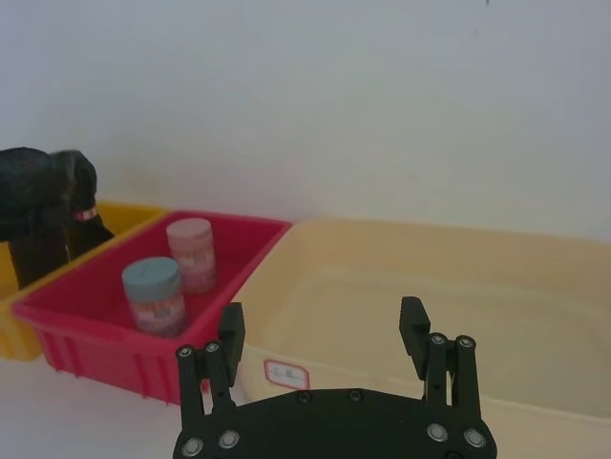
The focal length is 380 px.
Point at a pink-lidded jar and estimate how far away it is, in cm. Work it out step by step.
Location: (189, 234)
Opposite edges: (186, 219), (201, 292)
Size in pixels = √((201 - 186)² + (292 - 219)²) = 75 px
Real size ≈ 8.8 cm
Distance from the camera = focal length × real size / size in pixels = 380 × 8.8 / 75 = 44.6 cm
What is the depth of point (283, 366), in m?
0.25
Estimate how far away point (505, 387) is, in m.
0.32
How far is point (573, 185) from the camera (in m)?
0.38
